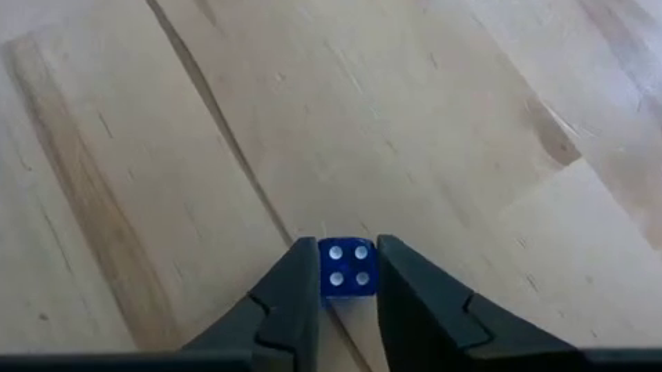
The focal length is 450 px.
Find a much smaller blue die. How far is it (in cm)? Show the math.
Location: (346, 264)
Edge pixels: (347, 238), (347, 298)
Span in pixels = 298 - 238 = 60 px
Actual span ≈ 1.4 cm
Distance = focal length · actual span / span in pixels = 450 · 1.4 / 60 = 10.5 cm
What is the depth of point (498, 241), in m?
0.12
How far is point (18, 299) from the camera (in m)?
0.11
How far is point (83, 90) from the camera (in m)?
0.12
